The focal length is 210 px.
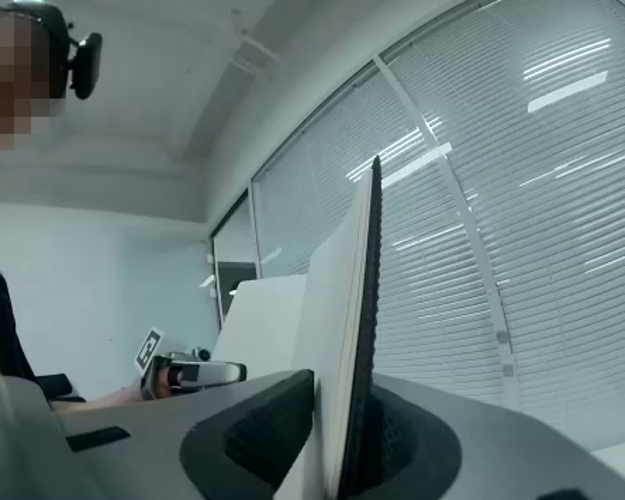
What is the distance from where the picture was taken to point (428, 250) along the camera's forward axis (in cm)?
67.2

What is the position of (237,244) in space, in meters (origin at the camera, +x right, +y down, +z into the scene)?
(-0.665, -0.052, 1.830)

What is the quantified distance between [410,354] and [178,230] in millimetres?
2141

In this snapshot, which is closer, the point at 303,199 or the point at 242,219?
the point at 303,199

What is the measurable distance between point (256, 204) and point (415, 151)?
1.09 m

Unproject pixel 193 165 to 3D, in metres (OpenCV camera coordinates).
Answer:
(-1.361, -0.971, 2.195)

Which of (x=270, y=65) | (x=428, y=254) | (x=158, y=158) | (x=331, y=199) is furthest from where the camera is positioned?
(x=158, y=158)

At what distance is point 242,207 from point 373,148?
123.9 centimetres

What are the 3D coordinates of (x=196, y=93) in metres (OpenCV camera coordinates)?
(-1.079, -1.445, 1.597)

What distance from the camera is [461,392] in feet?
1.72

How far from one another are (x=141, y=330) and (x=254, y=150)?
173.1 centimetres

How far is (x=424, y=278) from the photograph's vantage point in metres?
0.67

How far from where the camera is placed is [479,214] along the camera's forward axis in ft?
1.85

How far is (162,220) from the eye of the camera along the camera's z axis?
1838 millimetres

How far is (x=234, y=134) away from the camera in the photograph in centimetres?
182.8

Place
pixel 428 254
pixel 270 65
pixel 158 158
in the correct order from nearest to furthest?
pixel 428 254
pixel 270 65
pixel 158 158

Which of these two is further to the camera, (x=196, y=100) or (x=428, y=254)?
(x=196, y=100)

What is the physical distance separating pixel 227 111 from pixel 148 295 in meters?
1.89

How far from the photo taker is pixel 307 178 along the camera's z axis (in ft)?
3.79

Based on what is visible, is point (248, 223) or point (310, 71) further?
point (248, 223)

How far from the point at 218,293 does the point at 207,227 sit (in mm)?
677

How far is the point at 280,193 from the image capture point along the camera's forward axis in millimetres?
1316

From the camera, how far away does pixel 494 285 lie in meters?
0.51
